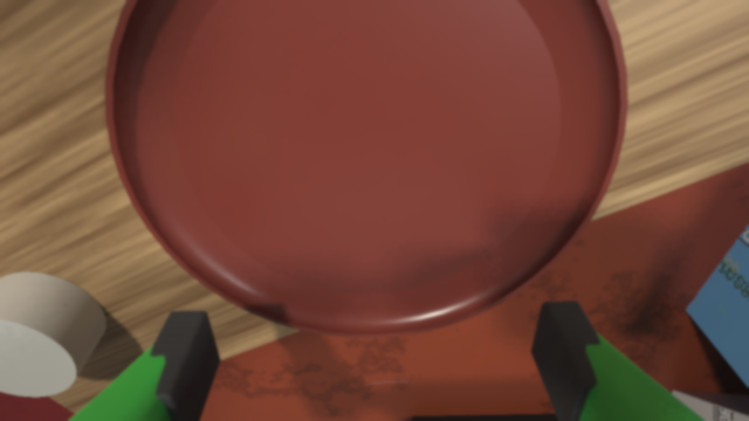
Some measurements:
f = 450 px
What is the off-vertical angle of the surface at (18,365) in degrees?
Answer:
90°
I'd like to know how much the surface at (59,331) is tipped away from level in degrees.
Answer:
90°
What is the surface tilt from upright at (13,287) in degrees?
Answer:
0°
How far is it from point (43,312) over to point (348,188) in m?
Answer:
0.108 m
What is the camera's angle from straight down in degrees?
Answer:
34°
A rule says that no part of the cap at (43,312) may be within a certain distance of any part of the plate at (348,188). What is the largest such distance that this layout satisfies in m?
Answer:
0.048 m
